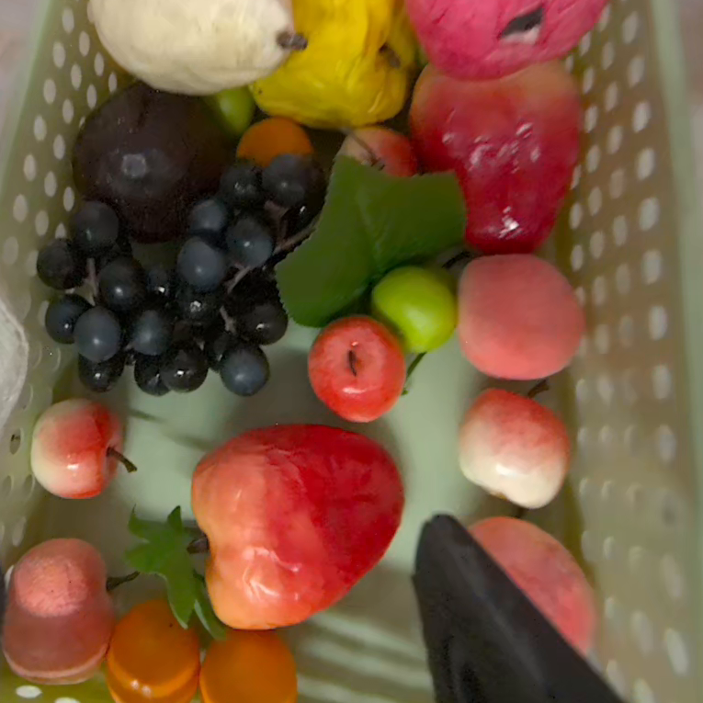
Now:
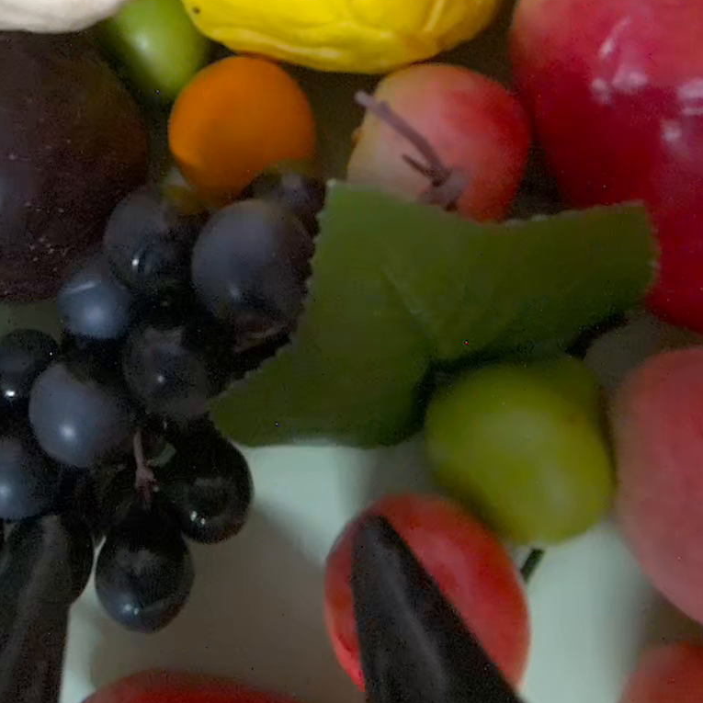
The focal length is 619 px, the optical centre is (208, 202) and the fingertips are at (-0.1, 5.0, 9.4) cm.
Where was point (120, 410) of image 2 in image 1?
[224, 263]
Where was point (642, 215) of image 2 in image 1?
[462, 192]
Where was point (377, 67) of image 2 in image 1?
[347, 126]
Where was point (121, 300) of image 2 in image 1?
[224, 213]
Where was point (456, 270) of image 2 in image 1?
[386, 200]
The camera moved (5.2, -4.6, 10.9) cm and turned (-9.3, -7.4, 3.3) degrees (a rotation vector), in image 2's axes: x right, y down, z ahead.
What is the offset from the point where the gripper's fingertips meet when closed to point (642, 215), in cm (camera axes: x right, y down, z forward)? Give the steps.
Same point in image 1: (462, 192)
Lens distortion: small
Without the rotation = (462, 192) rotated by (9.3, 7.4, -3.3) degrees = (563, 68)
Parallax in y = 68 - 215 = -147 px
Pixels from centre = 68 - 202 = -134 px
Depth = (focal length * move down - pixels from centre * move ahead) / parallax = (619 * (-4.6) - (-134) * 10.9) / (-147) = (-2847.4 - (-1460.6)) / (-147) = -1386.8 / (-147) = 9.4 cm
Right of the camera = (x - centre x) * depth / focal length = (642 - 208) * 9.4 / 619 = 6.6 cm
Down from the camera = (y - centre y) * depth / focal length = (215 - 202) * 9.4 / 619 = 0.2 cm
Offset = (right, down, depth) - fingertips = (6.6, 0.2, 9.4) - (-0.1, 5.0, 9.4) = (6.7, -4.8, 0.0) cm
Between the fingers? no
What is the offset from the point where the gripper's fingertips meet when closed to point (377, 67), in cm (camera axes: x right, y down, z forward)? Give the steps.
Same point in image 1: (347, 126)
Lens distortion: small
Without the rotation = (347, 126) rotated by (9.3, 7.4, -3.3) degrees = (433, 5)
Parallax in y = 5 - 67 = -62 px
Pixels from centre = 5 - 202 = -197 px
Depth = (focal length * move down - pixels from centre * move ahead) / parallax = (619 * (-4.6) - (-197) * 10.9) / (-62) = (-2847.4 - (-2147.3)) / (-62) = -700.1 / (-62) = 11.3 cm
Right of the camera ~ 3.1 cm
Down from the camera ~ -2.3 cm
Offset = (right, down, depth) - fingertips = (3.1, -2.3, 11.3) - (-0.1, 5.0, 9.4) = (3.2, -7.3, 1.9) cm
Between the fingers? no
